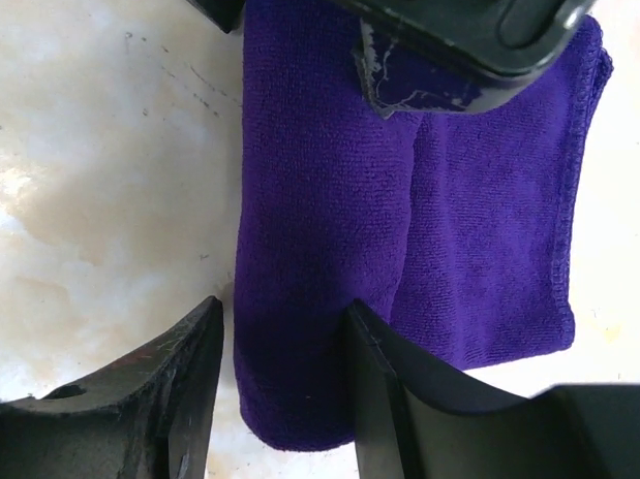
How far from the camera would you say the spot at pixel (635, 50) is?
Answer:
9 in
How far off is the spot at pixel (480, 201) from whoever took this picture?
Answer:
7 in
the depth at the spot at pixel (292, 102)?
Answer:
5 in
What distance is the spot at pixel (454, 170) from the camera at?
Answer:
7 in
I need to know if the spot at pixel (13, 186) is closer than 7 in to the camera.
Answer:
Yes
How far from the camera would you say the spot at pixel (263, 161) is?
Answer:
5 in
